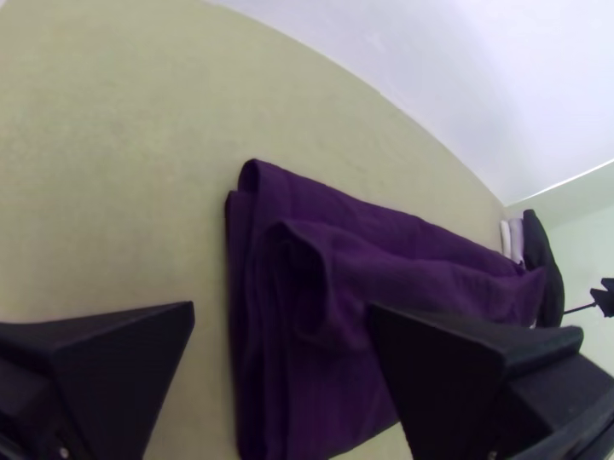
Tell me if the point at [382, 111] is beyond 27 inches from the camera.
nope
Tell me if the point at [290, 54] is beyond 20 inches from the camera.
nope
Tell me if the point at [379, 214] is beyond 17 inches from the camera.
nope
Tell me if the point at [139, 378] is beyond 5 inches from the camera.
nope
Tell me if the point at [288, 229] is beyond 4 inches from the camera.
yep
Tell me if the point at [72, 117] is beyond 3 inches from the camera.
yep
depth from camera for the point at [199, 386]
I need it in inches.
The depth is 4.4 inches.
